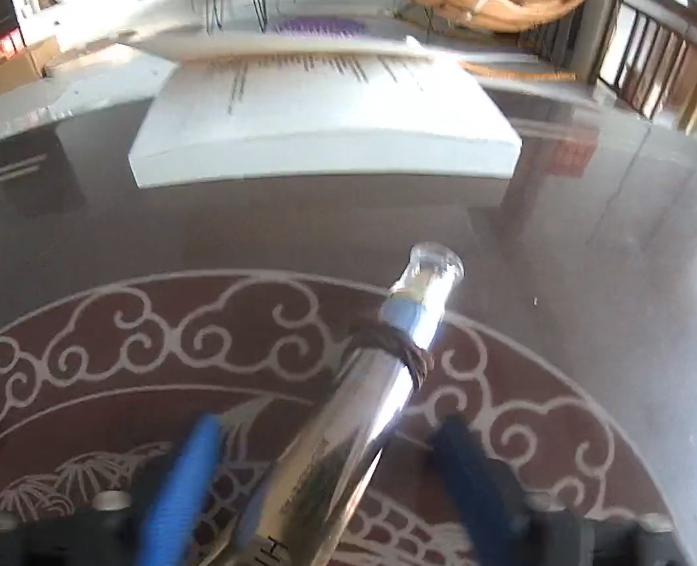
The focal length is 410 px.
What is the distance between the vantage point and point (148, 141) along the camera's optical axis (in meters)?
0.189

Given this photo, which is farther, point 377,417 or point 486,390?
point 486,390

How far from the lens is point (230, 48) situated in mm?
226

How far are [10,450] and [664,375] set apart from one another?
0.917ft

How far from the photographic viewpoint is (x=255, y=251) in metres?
0.173

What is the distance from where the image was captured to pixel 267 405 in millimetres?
130

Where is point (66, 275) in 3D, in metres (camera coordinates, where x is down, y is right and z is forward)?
(-0.006, -0.132, 0.160)

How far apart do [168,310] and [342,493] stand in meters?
0.100

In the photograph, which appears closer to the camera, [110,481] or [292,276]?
[110,481]

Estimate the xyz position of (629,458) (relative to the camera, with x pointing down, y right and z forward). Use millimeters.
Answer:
(65, 111, 120)

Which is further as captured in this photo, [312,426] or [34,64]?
[34,64]

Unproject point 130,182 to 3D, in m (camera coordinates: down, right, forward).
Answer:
(-0.059, -0.122, 0.203)

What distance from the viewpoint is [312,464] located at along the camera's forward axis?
0.320 ft

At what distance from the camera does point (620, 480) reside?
0.115 meters

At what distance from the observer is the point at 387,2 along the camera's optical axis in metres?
2.048

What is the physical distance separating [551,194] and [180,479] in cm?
22.9

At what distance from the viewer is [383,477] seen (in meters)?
0.117

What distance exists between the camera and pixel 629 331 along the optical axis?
0.157 meters

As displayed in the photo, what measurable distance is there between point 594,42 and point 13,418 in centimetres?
218.5

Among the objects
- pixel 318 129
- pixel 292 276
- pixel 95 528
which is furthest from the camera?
pixel 318 129

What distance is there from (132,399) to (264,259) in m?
0.079

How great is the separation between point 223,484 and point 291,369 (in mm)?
46

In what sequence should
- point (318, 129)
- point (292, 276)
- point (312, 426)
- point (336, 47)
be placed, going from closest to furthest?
point (312, 426), point (292, 276), point (318, 129), point (336, 47)
